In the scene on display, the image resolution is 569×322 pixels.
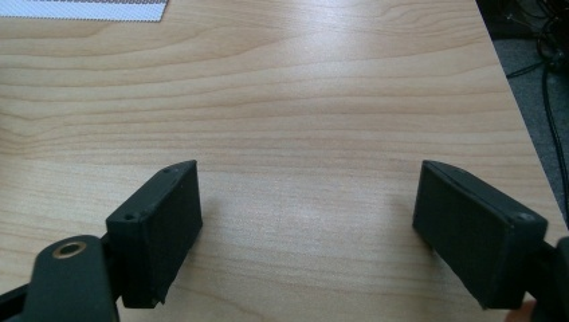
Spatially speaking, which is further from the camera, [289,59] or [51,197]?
[289,59]

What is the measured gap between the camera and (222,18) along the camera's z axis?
0.157 metres

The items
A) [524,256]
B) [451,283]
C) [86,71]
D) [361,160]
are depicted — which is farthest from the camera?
[86,71]

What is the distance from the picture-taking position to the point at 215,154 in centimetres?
11.6

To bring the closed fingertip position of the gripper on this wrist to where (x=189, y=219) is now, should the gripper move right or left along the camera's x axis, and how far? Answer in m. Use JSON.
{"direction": "left", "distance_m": 0.035}

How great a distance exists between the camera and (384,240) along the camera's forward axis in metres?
0.099

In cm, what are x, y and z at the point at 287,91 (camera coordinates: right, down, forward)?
(0.2, -3.1, 13.2)

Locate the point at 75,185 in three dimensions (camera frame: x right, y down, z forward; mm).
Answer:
(-79, 10, 110)

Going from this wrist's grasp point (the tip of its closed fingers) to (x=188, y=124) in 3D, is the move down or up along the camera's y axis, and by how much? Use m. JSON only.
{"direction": "up", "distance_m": 0.022}

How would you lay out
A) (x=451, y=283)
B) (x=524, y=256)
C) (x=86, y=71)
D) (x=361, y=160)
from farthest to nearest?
(x=86, y=71)
(x=361, y=160)
(x=451, y=283)
(x=524, y=256)

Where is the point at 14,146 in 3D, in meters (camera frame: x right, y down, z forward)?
(-0.110, -0.006, 0.118)

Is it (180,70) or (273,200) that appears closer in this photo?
(273,200)

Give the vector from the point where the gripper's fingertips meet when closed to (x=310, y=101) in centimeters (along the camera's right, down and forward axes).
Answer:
(0.3, -3.3, 1.7)

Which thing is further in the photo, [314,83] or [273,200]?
[314,83]

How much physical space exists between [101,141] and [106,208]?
0.031 metres

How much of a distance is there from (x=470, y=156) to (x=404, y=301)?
2.50 inches

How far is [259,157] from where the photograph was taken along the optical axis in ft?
0.378

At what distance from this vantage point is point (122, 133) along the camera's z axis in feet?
0.397

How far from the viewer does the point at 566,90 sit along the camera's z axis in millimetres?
1094

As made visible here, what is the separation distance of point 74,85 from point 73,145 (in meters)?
0.035

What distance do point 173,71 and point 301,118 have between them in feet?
0.216

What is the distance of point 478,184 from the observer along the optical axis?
2.92 inches

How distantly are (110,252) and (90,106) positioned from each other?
0.094 meters

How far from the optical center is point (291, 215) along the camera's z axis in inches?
4.09

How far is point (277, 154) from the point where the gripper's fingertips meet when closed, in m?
0.015

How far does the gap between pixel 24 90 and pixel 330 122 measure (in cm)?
14.0

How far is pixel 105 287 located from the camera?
4.8cm
